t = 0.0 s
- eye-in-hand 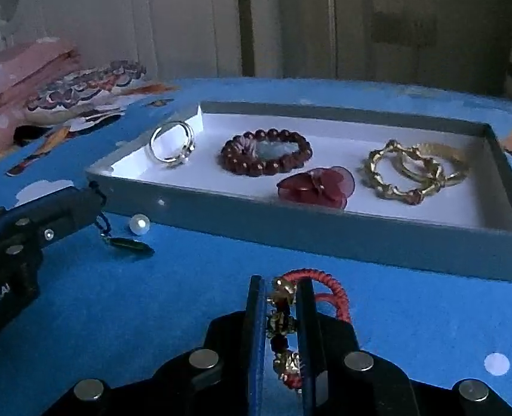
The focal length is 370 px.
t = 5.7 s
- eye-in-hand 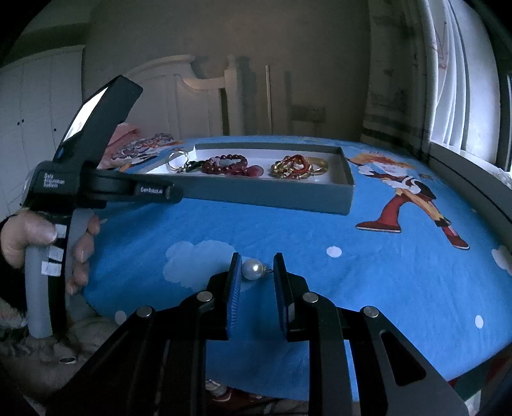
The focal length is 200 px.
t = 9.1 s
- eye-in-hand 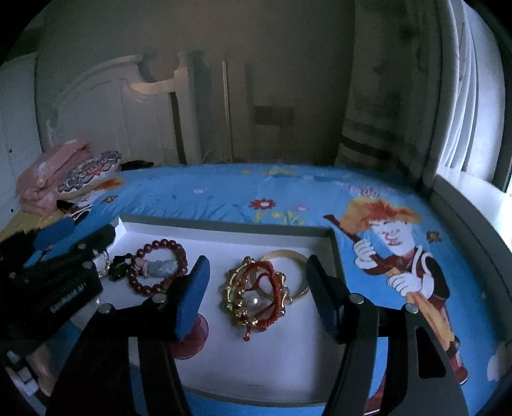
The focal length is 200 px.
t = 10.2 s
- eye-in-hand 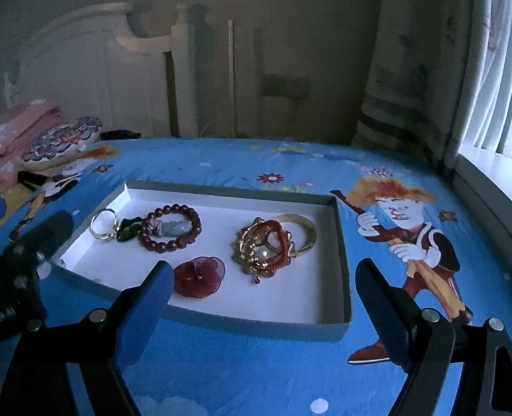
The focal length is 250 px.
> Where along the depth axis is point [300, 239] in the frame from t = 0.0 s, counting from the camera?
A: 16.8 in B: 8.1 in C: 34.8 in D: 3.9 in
B
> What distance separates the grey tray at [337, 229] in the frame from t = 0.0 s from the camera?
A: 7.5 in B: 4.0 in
A
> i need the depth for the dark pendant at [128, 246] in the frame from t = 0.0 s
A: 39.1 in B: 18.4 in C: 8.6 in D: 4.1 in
C
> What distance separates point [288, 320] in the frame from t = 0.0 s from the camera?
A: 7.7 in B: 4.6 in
B
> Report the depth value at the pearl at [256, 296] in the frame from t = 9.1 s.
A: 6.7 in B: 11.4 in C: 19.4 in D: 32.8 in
A
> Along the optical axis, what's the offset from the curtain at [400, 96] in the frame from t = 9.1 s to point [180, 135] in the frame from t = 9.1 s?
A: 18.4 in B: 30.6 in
A
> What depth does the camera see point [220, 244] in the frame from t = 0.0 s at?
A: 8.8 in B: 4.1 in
A
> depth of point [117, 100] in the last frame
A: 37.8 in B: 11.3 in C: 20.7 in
A
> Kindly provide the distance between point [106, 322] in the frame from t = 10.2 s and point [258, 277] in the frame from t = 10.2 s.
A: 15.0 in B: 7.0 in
B
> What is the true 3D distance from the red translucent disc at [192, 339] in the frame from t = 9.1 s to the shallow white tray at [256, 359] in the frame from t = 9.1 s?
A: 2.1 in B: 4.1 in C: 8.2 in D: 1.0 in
A
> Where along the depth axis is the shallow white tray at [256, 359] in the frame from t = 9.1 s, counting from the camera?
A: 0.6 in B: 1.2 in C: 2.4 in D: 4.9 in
D
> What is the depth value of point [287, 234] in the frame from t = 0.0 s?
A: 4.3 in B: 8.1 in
B
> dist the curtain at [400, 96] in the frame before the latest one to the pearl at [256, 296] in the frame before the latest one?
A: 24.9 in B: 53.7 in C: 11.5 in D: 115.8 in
A
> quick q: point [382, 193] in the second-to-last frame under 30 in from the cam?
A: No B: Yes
B
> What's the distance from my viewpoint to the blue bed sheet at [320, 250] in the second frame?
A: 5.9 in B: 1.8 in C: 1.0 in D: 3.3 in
A
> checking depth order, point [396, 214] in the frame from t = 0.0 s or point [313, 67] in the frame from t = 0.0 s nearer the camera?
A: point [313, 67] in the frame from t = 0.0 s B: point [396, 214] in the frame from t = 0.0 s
B
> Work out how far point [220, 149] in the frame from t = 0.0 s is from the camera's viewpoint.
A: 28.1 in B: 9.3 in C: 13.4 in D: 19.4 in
C
